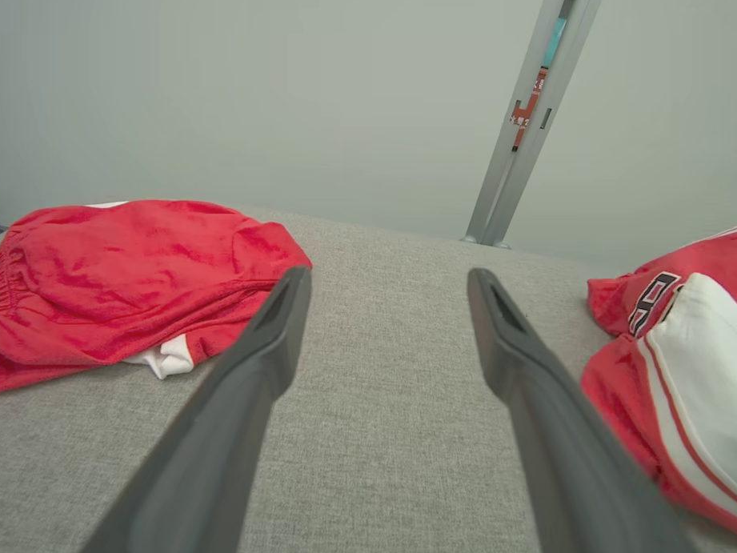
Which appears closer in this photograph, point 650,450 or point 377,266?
point 650,450

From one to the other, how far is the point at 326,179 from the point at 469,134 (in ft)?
0.87

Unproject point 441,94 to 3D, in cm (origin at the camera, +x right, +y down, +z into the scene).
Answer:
(12.0, -30.1, 62.9)

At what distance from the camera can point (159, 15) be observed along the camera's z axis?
0.58 m

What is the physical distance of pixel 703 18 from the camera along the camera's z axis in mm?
556

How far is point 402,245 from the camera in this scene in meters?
0.41

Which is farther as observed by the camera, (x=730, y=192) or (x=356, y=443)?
(x=730, y=192)

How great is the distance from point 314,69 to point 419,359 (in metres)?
0.54

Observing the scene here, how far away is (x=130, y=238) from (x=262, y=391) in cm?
29.2

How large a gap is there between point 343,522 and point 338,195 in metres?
0.61

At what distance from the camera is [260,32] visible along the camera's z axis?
588 mm

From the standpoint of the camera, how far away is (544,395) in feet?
0.23

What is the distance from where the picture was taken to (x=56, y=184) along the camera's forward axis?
2.416 ft

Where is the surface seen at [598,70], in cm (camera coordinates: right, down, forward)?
(37.0, -33.2, 60.3)

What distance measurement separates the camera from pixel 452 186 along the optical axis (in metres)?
0.72

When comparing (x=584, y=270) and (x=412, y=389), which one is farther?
(x=584, y=270)

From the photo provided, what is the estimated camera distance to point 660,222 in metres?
0.74

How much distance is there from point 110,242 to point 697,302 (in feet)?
1.25

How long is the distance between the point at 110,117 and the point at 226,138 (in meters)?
0.20

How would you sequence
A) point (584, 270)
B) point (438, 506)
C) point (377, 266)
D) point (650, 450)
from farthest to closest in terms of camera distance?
point (584, 270) → point (377, 266) → point (650, 450) → point (438, 506)

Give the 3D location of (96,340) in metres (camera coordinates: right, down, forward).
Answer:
(-0.152, 0.036, 0.219)

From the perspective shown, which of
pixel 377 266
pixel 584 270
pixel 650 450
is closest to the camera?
pixel 650 450

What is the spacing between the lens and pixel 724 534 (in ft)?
0.67
